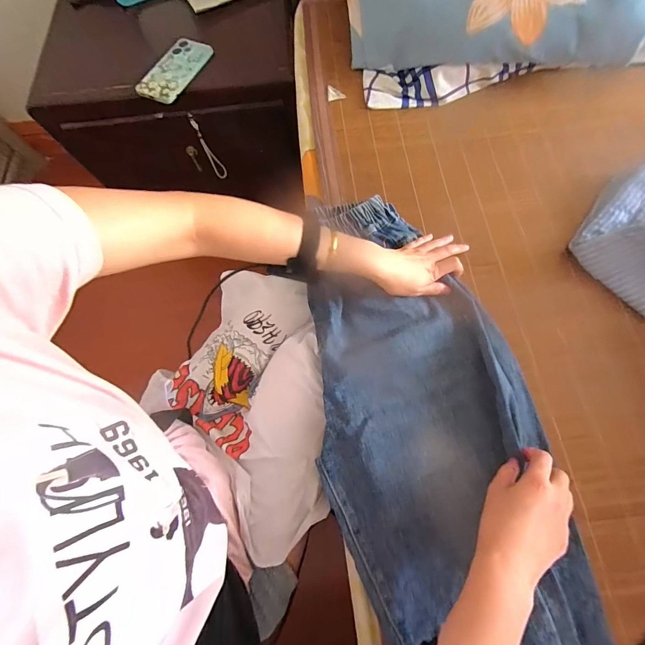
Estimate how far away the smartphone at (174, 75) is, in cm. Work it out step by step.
Edge pixels: (200, 42), (149, 99)
Real size across the line of sight ≈ 15.0 cm
Size in pixels = √((200 - 149)² + (99 - 42)²) = 76 px
Focal length ≈ 340 px
Distance from the camera = focal length × real size / size in pixels = 340 × 15.0 / 76 = 67.1 cm
